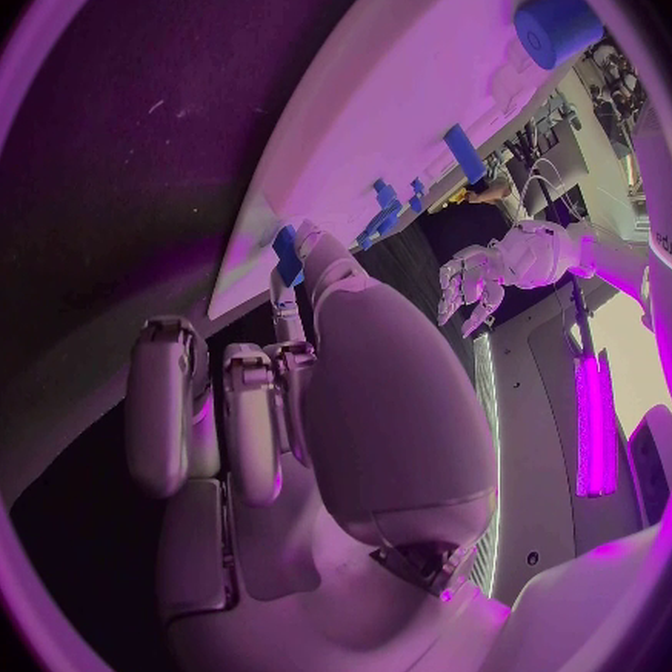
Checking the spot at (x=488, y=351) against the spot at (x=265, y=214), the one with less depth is the spot at (x=265, y=214).
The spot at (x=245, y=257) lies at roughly 12.2 centimeters from the camera.
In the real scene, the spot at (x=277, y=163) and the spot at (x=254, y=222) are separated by 3.4 centimeters, point to point.
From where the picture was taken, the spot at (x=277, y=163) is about 6.8 centimeters away.
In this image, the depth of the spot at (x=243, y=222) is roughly 8.9 centimeters.
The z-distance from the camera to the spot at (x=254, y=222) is 9.6 centimeters.
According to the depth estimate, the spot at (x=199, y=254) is 9.1 centimeters from the camera.
